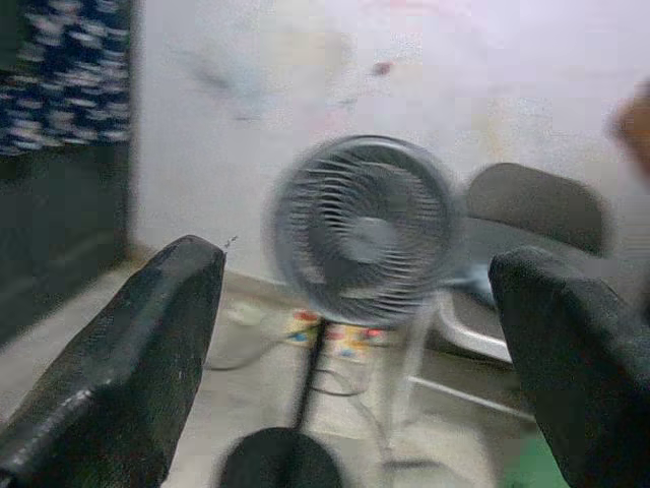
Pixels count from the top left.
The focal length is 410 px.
**Guess how far the surface at <563, 307> is from the lens.**
7.3 cm.

**What distance separates the surface at <423, 193> from the surface at <312, 169>?**
14.7 cm.

**What is the distance between the surface at <53, 33> and the surface at <563, 307>, measured point to point?**
110.8 cm.

**What's the depth to the surface at <112, 56>?**
99.1 cm.

**Camera distance of the surface at <423, 193>?**
53.6 cm.

**How far off is the surface at <312, 169> from whoever took this picture?**
51.9 cm.

